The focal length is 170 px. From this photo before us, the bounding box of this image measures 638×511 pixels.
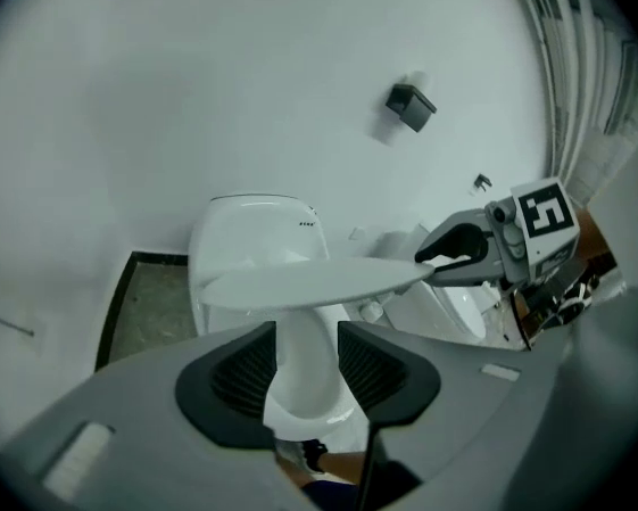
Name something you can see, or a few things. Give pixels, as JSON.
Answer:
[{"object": "lid", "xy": [308, 280]}]

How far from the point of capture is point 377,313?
1029 mm

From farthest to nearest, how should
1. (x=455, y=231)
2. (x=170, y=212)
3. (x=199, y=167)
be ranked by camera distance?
(x=170, y=212) > (x=199, y=167) > (x=455, y=231)

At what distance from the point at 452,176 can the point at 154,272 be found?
6.251 feet

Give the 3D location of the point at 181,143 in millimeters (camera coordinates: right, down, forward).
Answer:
(-468, -375, 410)

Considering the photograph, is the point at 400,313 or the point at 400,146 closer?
the point at 400,146

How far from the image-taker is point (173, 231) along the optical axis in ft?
2.103

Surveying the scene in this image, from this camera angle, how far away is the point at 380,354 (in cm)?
7.5

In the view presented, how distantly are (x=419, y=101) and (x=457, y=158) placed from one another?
0.645 meters

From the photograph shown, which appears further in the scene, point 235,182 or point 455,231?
point 235,182

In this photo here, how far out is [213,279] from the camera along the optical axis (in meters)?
0.387

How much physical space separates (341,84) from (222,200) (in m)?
0.566

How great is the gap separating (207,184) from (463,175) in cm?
156.4

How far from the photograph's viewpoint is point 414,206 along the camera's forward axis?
3.393ft

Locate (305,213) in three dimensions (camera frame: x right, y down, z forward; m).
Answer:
(-0.040, -0.124, 0.492)

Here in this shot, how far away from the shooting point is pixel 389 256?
1415mm

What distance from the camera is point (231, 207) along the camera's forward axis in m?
0.364

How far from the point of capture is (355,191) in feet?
2.650
